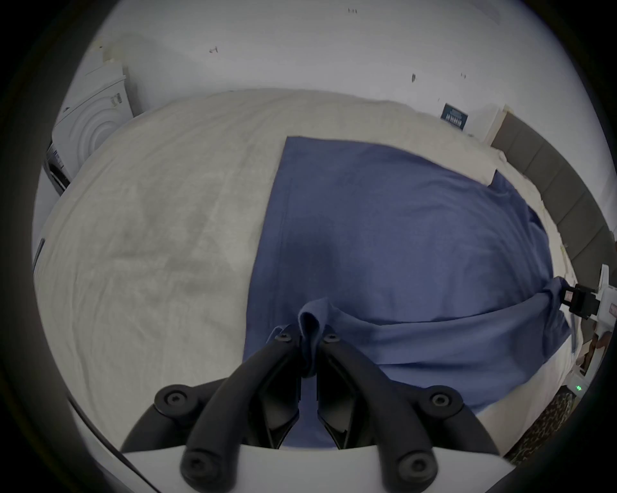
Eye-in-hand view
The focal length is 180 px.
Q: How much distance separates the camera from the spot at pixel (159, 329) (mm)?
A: ~104 millimeters
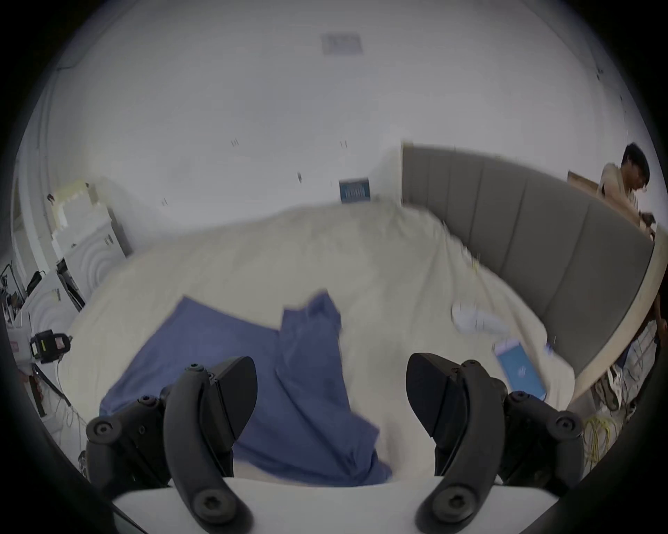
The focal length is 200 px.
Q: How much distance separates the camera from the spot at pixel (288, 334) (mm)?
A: ~389 millimeters
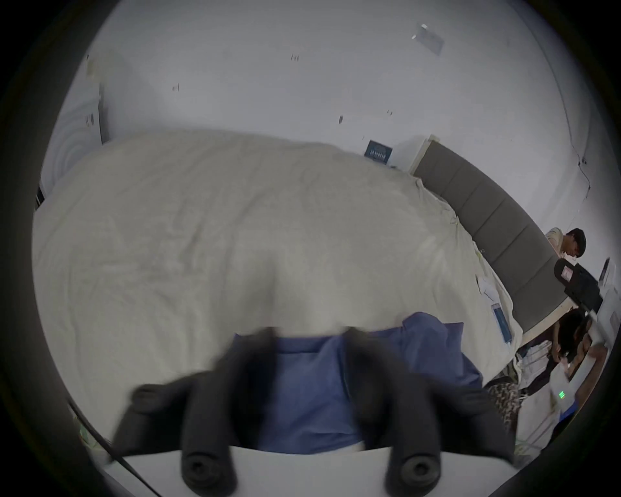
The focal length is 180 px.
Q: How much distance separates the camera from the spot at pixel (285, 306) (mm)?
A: ~270 millimeters
